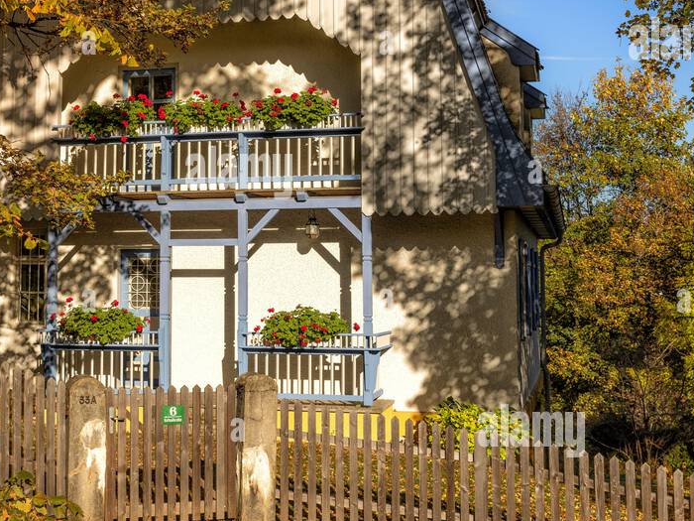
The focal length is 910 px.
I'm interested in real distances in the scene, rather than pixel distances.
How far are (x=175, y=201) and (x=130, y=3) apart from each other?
4.24 metres

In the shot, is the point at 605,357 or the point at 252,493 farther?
the point at 605,357

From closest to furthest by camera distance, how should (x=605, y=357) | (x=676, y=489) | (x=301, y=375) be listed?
(x=676, y=489) < (x=301, y=375) < (x=605, y=357)

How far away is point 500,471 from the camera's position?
34.4 feet

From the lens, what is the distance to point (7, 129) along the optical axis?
58.3 feet

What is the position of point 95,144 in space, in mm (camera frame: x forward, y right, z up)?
(17285, -4899, 2262)

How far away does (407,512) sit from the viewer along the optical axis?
33.8ft

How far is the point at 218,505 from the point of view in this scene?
10.4 metres

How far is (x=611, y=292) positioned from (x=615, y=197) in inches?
404

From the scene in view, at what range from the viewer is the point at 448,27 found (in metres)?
16.2

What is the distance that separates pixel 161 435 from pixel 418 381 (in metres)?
7.59

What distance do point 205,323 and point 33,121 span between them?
537cm

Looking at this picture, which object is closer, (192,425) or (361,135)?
(192,425)

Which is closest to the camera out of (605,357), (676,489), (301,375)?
(676,489)

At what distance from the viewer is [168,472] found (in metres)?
10.4

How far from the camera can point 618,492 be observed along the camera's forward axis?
9.47 meters

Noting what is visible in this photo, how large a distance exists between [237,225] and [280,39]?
153 inches

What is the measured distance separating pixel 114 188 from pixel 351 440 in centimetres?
717

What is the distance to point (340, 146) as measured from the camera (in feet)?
55.0

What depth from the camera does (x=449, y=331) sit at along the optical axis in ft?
55.9

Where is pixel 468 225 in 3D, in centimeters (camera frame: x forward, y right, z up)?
(1709, 220, 65)

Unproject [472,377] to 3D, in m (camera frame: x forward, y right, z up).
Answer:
(16.90, 2.22, -2.09)

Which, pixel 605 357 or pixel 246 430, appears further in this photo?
pixel 605 357
